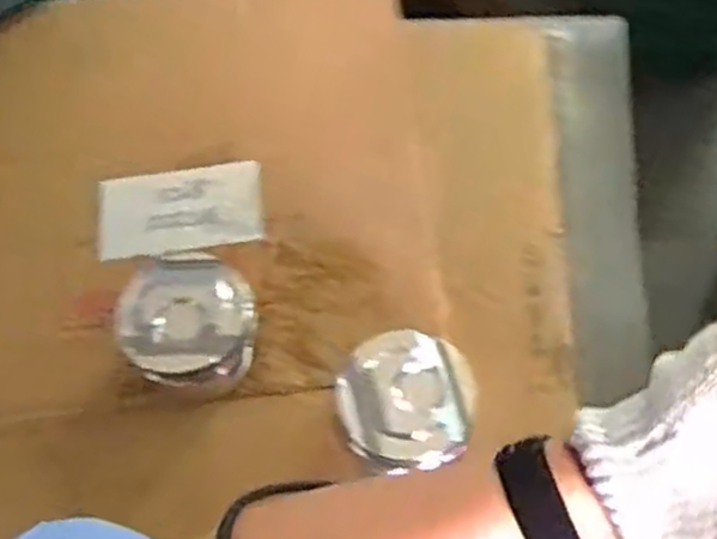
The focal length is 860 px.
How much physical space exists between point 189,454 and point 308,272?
0.494 feet

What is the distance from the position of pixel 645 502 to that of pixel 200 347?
31.6 centimetres

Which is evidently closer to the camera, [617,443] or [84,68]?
[617,443]

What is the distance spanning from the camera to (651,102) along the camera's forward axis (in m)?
1.451

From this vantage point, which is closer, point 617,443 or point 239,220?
point 617,443

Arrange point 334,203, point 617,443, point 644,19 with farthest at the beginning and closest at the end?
point 644,19, point 334,203, point 617,443

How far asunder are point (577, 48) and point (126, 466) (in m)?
0.463

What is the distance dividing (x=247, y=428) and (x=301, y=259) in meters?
0.132

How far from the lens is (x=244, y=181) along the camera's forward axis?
667 millimetres

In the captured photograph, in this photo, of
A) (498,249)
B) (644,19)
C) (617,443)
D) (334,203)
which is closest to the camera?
(617,443)

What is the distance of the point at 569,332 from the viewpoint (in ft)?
1.979

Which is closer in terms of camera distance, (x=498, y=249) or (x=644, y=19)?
(x=498, y=249)

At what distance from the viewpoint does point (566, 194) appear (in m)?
0.641

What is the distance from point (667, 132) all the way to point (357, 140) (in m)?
0.913

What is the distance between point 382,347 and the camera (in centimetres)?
55.6

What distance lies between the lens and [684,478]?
0.326 meters

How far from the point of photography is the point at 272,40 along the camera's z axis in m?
0.771

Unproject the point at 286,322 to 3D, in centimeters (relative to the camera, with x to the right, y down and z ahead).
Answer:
(-4.8, 3.7, 60.6)

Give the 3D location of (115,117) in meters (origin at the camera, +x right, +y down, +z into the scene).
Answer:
(-0.212, -0.134, 0.782)

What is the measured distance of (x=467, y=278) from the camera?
2.123 ft

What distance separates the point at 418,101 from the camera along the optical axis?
2.329 ft

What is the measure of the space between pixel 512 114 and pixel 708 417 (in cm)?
40.2

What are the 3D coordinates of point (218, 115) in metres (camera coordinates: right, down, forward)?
(-0.121, -0.136, 0.775)
